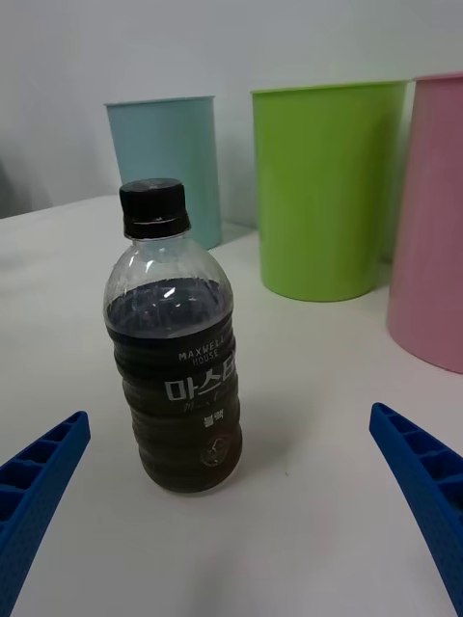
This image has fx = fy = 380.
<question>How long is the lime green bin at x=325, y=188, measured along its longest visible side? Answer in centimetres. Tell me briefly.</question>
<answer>I'd guess 22.1 cm.</answer>
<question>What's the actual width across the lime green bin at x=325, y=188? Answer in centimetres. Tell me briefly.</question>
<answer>It's about 14.6 cm across.</answer>
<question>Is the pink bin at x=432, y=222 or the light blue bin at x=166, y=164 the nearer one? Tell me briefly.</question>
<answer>The pink bin is closer to the camera.</answer>
